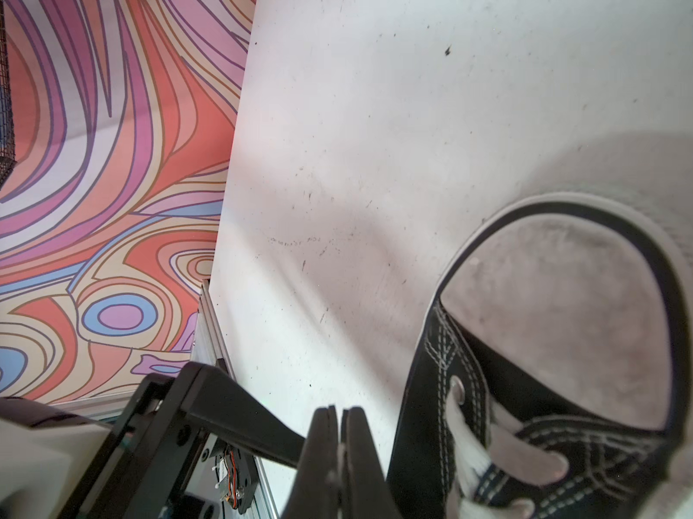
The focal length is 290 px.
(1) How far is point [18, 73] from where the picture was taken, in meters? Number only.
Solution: 0.39
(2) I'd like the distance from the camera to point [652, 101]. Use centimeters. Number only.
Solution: 10
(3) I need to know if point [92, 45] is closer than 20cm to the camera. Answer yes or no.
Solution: No
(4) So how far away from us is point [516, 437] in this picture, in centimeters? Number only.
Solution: 9
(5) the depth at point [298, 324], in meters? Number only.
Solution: 0.29
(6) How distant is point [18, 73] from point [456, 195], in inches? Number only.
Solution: 23
